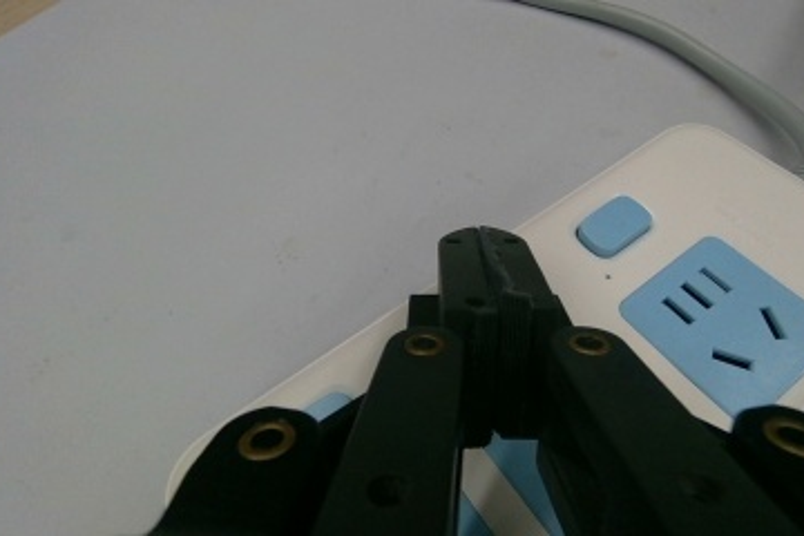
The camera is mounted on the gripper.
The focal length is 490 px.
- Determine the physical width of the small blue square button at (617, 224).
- The width across the small blue square button at (617, 224) works out to 1.1 centimeters.
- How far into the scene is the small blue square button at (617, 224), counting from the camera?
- Looking through the camera, the small blue square button at (617, 224) is about 11.6 centimeters away.
